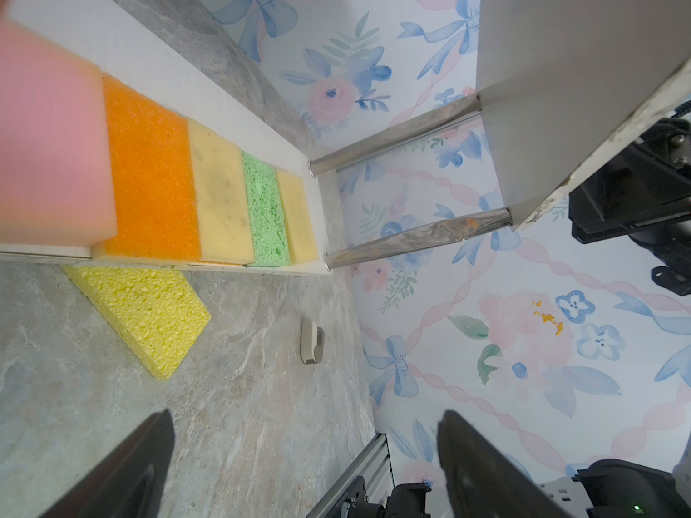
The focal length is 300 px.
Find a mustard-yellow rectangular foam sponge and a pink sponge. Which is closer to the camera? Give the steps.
Mustard-yellow rectangular foam sponge: pixel (298, 221), depth ≈ 40.4 cm
Pink sponge: pixel (10, 176), depth ≈ 13.6 cm
Compare the depths: 13.6 < 40.4
Answer: pink sponge
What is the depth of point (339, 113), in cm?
77.4
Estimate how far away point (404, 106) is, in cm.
78.5
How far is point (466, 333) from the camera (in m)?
0.73
